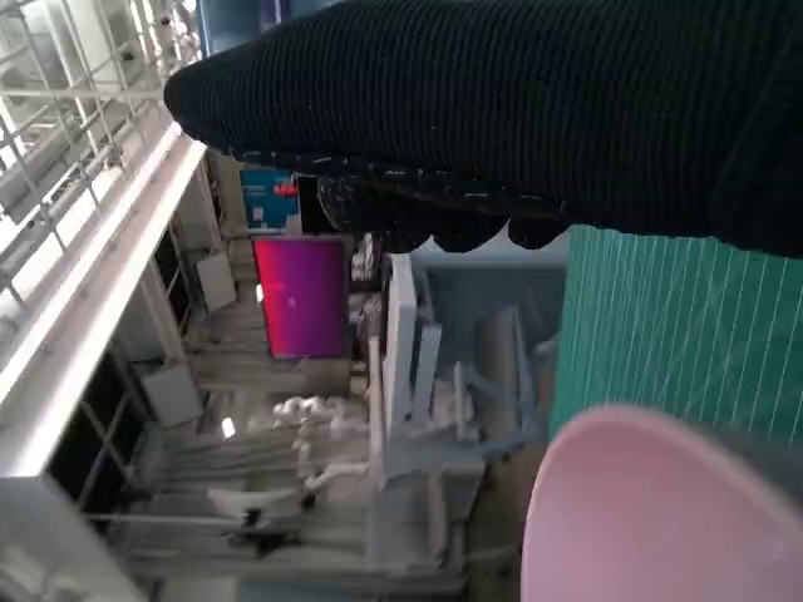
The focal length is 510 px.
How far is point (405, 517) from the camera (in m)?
3.03
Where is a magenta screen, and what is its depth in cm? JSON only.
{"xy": [301, 295], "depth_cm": 189.8}
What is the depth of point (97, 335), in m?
3.23
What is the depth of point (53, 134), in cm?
351.2
